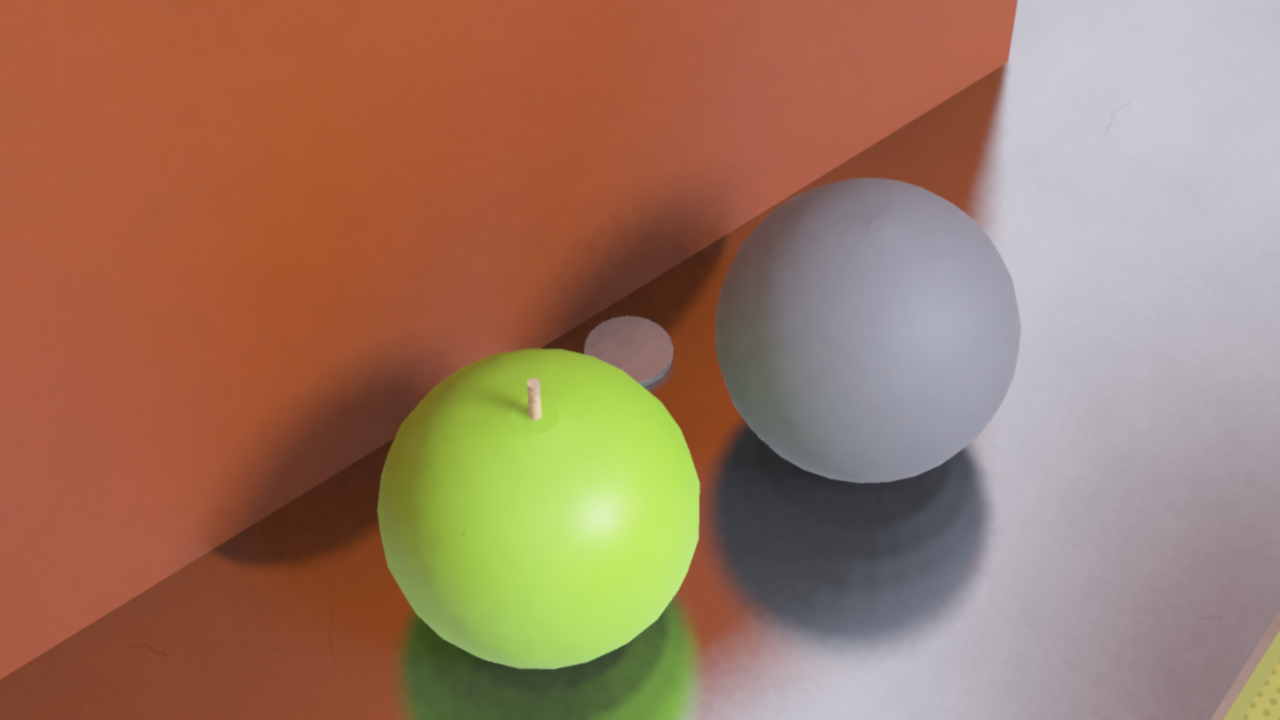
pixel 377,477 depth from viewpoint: 22.3 inches
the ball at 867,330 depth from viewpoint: 20.3 inches
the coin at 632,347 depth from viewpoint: 23.1 inches
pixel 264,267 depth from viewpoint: 19.8 inches
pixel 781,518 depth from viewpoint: 22.0 inches
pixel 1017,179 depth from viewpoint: 24.6 inches
